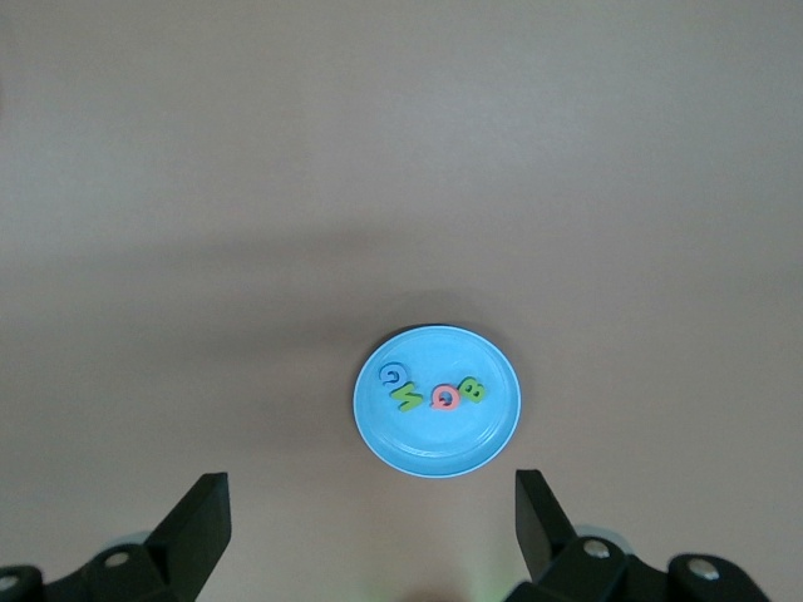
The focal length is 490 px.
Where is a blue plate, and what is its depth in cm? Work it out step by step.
Pixel: (436, 391)
Edge pixels: (354, 401), (520, 401)
Size in pixels = 520 - 354 = 166 px
Real size ≈ 19.8 cm
Distance from the camera = focal length × real size / size in pixels = 490 × 19.8 / 166 = 58.4 cm
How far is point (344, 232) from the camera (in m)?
0.549
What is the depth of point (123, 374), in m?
0.596
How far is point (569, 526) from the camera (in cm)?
11.4
